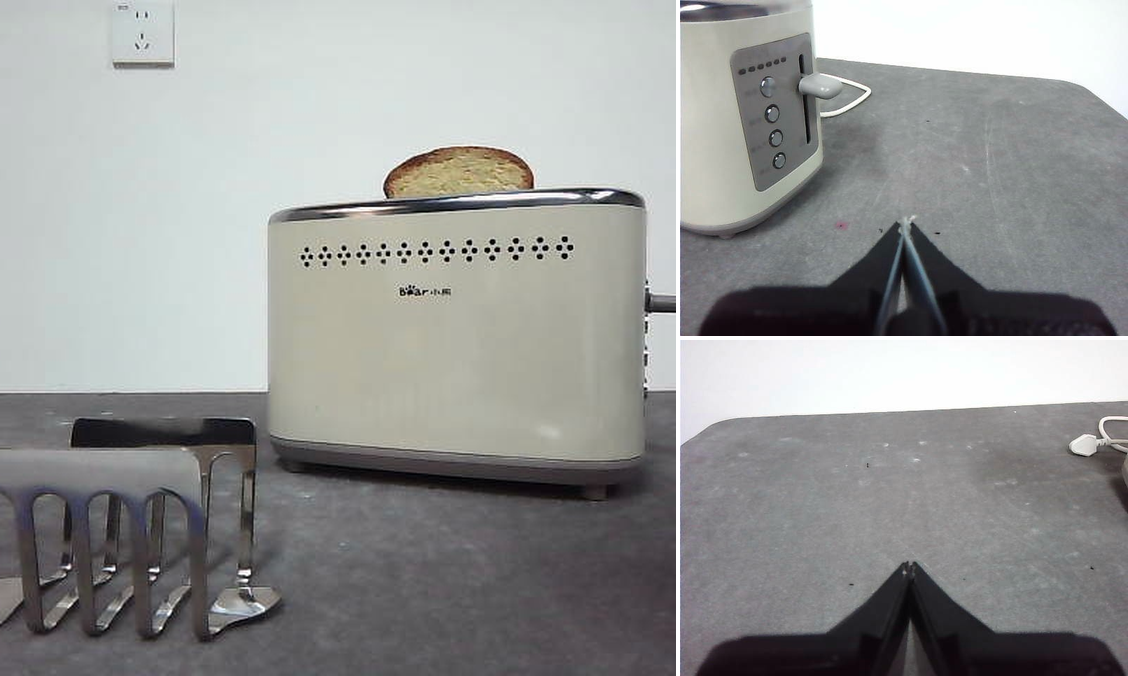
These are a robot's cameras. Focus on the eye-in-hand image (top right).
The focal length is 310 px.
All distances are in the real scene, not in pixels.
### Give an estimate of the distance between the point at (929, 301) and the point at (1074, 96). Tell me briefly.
71 cm or so.

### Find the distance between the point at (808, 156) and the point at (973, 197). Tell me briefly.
approx 18 cm

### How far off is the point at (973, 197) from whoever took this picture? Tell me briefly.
About 35 cm.

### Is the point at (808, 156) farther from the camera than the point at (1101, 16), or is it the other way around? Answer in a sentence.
It's the point at (1101, 16).

